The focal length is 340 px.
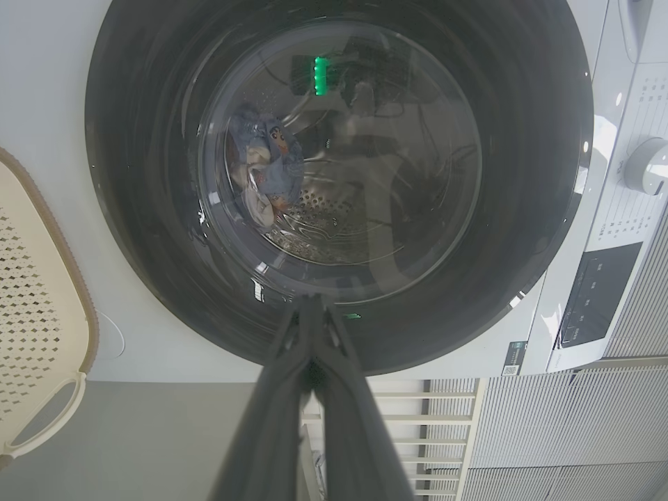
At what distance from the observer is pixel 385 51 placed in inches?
12.88

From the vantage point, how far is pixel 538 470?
81.24 inches

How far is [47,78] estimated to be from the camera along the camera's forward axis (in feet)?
1.055

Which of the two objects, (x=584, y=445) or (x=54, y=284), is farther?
(x=584, y=445)

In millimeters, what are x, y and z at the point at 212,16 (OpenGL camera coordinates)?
(-99, 191, -278)

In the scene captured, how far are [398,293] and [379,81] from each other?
0.235m

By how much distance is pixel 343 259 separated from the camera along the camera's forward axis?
1.468 ft

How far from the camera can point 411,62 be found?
12.91 inches

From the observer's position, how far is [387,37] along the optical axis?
31.6cm

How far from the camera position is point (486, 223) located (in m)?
0.361

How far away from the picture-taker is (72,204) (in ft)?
1.250

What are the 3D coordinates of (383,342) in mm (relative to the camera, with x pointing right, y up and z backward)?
(61, -113, -416)

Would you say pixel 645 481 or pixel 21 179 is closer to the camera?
pixel 21 179

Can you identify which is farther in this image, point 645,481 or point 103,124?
point 645,481

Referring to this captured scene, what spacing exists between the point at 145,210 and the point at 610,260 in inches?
21.23

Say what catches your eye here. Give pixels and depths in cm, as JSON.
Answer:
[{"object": "knob", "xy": [655, 165], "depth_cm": 35.3}]

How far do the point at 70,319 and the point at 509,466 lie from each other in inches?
98.67

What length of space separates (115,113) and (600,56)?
1.424 feet
